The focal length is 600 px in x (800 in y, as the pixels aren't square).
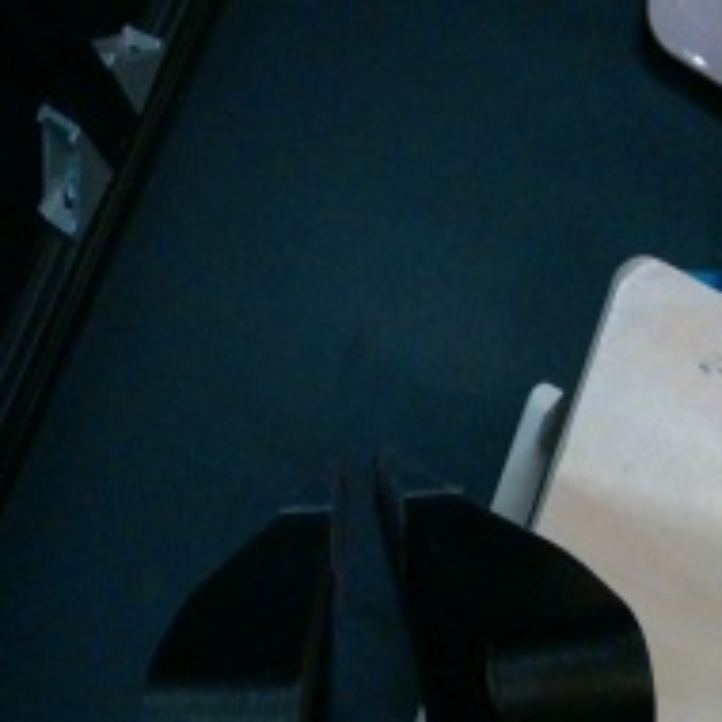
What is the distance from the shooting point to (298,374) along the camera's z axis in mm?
304

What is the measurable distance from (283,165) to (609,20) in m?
0.19

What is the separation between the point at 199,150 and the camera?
333mm

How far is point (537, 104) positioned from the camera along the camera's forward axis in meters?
0.32

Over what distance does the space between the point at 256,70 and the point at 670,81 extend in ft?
0.74

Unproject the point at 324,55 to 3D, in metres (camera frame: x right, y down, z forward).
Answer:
(-0.021, -0.129, 0.338)

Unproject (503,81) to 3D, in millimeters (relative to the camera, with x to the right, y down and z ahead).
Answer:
(77, -113, 325)

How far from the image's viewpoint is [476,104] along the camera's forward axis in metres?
0.32

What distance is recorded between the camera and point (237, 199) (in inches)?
12.79

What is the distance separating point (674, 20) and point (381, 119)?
0.516 feet

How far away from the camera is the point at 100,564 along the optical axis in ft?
0.96

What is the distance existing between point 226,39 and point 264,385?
0.16 meters

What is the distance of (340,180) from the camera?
1.055 feet

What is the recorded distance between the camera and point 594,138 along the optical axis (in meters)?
0.32

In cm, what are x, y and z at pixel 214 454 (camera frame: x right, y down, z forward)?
(-7.5, 3.6, 29.9)

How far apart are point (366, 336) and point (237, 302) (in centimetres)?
7.0

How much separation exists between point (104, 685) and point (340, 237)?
0.21 m

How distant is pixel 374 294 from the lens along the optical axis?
12.14 inches
